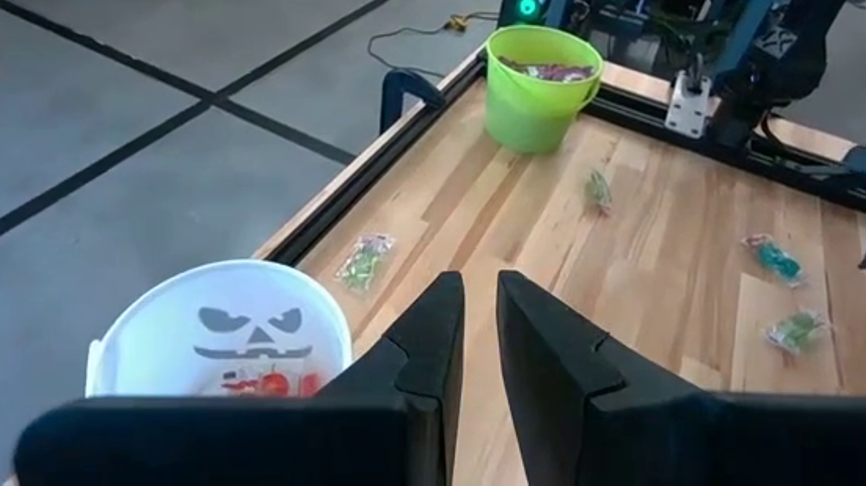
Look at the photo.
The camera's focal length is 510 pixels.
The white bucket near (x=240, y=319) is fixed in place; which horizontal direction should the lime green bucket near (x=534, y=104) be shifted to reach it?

left

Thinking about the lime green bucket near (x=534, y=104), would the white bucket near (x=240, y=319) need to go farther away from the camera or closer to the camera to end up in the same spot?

farther

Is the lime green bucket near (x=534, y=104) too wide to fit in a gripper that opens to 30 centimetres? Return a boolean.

false

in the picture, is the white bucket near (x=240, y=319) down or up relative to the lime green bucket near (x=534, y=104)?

down

